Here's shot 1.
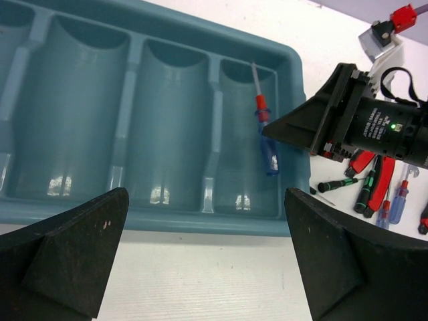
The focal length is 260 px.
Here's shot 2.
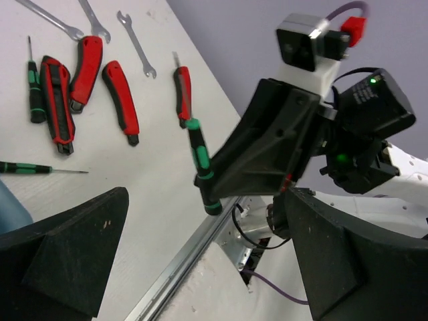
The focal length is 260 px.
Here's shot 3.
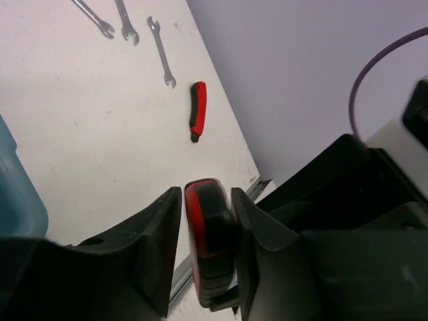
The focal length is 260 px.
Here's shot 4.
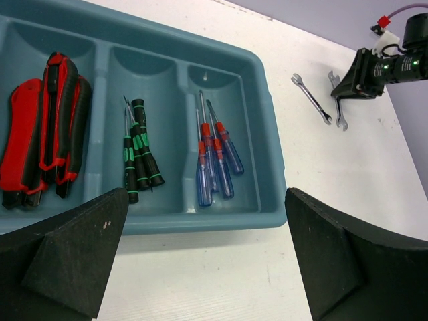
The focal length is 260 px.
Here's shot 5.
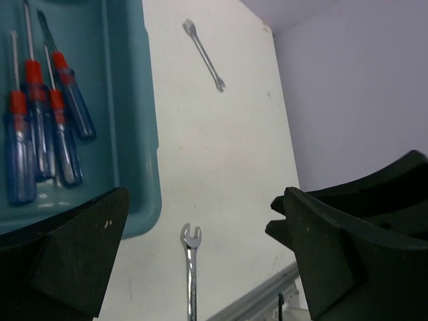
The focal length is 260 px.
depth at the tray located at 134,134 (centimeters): 26
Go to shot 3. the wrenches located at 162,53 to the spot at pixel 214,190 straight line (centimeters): 50
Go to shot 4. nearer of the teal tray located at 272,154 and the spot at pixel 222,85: teal tray located at 272,154
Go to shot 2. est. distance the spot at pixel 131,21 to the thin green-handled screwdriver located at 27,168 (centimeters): 40
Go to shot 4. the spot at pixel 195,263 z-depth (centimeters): 38
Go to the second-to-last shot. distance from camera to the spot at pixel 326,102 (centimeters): 66
